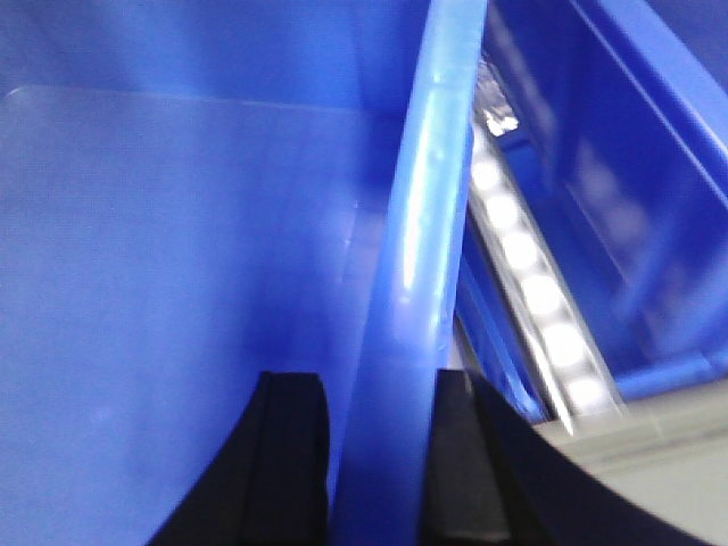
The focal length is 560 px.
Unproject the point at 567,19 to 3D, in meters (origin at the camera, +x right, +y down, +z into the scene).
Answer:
(0.111, -0.128, 0.305)

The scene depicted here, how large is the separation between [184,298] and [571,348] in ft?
0.79

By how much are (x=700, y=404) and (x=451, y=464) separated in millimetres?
298

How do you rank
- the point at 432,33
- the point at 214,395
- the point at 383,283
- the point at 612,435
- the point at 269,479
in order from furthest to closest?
the point at 612,435
the point at 214,395
the point at 432,33
the point at 383,283
the point at 269,479

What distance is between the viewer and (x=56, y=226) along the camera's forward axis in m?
0.33

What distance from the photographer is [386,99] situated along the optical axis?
34.2 centimetres

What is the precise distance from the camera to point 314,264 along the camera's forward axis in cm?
30.6

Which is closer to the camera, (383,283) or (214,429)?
(383,283)

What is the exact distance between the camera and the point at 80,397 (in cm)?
27.7

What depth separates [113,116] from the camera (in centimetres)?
36.2

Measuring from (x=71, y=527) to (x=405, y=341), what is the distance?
0.706 ft

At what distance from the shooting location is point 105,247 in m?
0.32

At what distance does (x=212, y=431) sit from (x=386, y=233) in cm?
17.2

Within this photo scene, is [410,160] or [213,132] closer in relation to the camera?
[410,160]

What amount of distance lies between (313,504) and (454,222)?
0.258 ft

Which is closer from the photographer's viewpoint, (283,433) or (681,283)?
(283,433)

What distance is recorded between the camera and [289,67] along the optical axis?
1.084ft

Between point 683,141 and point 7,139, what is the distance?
15.06 inches

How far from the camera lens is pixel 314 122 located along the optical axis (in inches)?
13.80

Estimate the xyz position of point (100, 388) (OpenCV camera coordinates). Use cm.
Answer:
(-13.0, 6.6, 28.0)

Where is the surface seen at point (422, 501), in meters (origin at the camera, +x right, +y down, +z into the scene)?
(0.009, 0.037, 0.084)

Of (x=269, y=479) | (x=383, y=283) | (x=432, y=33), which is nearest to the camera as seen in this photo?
(x=269, y=479)

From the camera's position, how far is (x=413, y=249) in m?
0.12
